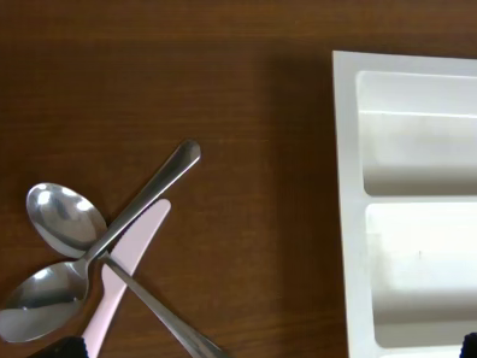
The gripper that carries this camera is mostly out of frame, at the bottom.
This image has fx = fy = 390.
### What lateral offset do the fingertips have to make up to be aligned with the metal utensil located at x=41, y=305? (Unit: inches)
Left: 6.3 in.

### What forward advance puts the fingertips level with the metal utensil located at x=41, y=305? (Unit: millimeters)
140 mm.

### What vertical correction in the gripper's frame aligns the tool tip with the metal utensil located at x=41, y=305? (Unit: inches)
Down: 3.8 in.

